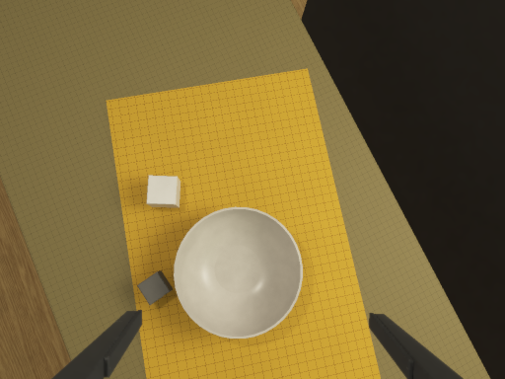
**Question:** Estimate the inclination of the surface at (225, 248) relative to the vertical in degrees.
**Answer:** 83

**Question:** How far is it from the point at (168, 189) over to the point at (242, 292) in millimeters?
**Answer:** 188

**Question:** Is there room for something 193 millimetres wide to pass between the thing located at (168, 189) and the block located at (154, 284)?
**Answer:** No

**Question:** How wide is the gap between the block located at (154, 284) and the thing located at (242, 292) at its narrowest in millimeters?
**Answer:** 20

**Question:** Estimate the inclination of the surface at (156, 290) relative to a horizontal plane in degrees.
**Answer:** 0

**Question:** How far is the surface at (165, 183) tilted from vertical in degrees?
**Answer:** 90

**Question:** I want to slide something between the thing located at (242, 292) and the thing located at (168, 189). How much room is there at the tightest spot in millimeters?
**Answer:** 45

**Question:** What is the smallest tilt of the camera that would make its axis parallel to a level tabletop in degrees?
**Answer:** 80

